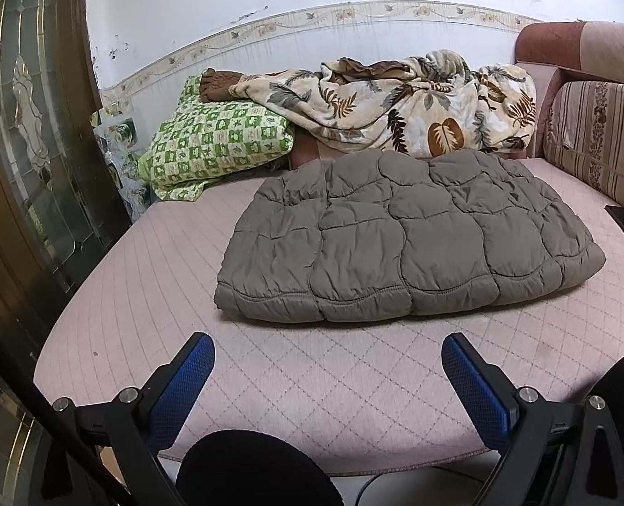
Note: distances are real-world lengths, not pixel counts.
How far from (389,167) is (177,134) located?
69.8 cm

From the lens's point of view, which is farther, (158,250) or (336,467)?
(158,250)

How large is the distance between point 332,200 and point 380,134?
452mm

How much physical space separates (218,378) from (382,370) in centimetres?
18.4

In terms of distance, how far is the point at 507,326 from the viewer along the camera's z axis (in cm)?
26.4

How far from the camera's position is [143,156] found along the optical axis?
2.686ft

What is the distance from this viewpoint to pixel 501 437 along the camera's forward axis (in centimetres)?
5.3

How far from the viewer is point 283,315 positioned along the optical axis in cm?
31.0

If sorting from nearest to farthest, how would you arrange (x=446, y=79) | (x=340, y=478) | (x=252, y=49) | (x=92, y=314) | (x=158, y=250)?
(x=340, y=478) < (x=92, y=314) < (x=158, y=250) < (x=446, y=79) < (x=252, y=49)

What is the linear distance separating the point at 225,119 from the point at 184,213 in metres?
0.29

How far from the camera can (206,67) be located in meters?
0.90

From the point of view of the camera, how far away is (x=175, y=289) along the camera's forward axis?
1.463 feet

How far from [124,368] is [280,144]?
63.4 cm

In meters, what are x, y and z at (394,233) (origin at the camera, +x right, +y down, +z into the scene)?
(0.092, -0.022, 0.305)

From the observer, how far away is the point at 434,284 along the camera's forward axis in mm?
266

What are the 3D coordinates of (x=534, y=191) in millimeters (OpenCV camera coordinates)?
(357, -101, 340)

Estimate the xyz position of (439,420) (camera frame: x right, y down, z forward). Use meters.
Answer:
(0.118, 0.158, 0.210)

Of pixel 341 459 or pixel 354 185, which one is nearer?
pixel 341 459

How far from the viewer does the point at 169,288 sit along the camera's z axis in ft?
1.48

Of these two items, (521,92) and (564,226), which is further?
(521,92)

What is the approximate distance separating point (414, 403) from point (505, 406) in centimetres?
20.6

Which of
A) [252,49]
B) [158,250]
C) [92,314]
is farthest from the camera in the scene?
[252,49]

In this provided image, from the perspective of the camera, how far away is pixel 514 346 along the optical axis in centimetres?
24.1
